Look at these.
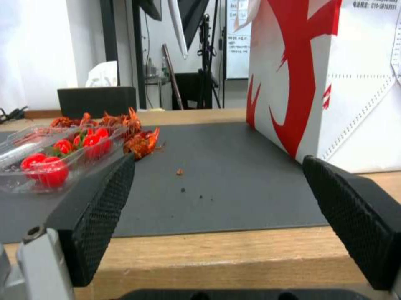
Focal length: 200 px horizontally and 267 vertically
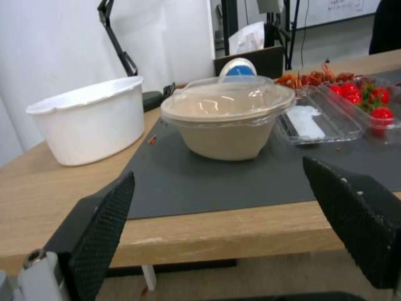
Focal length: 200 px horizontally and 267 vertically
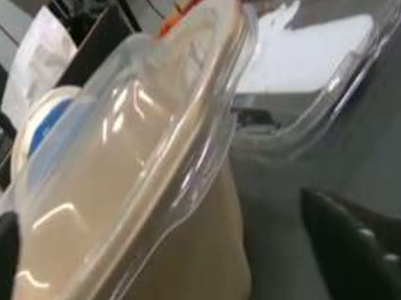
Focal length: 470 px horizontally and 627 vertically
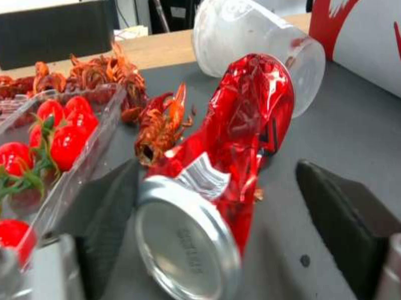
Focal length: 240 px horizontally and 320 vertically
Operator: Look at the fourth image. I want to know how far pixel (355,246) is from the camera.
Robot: ~90 millimetres
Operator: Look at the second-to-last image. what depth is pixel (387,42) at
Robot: ~196 millimetres
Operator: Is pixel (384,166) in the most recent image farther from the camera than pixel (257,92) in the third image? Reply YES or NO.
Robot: NO
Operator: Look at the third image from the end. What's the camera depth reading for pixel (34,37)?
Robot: ~776 millimetres
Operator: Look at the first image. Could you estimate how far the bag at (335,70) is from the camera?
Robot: ~236 millimetres
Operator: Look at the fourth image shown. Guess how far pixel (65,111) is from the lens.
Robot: ~237 millimetres
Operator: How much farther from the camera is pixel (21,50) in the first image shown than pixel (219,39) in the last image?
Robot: 400 millimetres
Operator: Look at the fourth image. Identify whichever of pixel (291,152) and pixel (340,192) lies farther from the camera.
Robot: pixel (291,152)
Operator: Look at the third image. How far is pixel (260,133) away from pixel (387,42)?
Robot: ~57 millimetres
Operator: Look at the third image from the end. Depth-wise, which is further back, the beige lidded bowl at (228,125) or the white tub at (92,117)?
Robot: the white tub
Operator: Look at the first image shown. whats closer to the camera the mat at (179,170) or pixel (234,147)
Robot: the mat at (179,170)
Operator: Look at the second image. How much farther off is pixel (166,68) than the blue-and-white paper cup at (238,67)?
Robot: ~370 millimetres
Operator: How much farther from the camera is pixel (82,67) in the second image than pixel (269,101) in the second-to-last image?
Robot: 571 millimetres
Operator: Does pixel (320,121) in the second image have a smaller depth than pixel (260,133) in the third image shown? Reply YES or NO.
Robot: NO
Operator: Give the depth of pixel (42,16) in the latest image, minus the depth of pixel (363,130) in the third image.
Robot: 302 millimetres
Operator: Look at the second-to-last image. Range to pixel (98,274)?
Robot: ~113 millimetres
